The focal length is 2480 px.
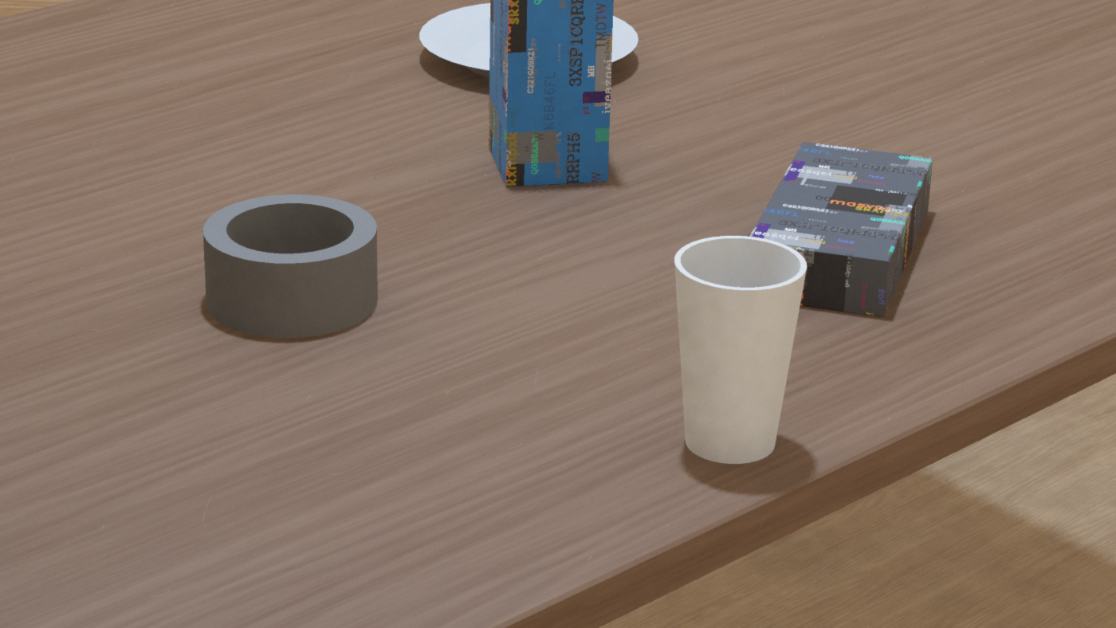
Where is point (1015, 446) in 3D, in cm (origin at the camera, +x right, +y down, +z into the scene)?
(59.2, 17.2, 321.3)

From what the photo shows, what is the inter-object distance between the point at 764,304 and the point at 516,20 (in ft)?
1.348

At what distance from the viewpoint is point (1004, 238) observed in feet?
5.286

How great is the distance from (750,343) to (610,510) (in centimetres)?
11.4

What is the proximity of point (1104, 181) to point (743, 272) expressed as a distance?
0.461 metres

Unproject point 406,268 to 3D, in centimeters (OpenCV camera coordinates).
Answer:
(-9.4, -2.9, 155.0)

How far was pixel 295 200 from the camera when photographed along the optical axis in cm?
152.1

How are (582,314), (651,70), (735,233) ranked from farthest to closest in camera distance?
(651,70)
(735,233)
(582,314)

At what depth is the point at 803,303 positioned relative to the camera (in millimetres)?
1509

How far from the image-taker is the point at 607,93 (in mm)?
1655

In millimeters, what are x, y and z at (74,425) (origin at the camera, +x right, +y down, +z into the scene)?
(-264, 61, 1353)

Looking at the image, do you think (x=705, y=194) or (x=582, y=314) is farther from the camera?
(x=705, y=194)

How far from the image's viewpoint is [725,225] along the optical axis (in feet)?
5.316

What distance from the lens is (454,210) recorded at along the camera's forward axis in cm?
163.3

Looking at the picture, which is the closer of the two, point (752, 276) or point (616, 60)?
point (752, 276)

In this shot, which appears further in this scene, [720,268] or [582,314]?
[582,314]

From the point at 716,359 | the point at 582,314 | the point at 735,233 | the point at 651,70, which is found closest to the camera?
the point at 716,359

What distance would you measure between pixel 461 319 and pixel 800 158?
27.9cm

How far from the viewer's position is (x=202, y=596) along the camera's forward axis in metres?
1.199

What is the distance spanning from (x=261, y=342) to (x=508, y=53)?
295 millimetres

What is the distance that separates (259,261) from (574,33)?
1.013ft

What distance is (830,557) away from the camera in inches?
116.23

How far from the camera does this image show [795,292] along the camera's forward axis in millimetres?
1292
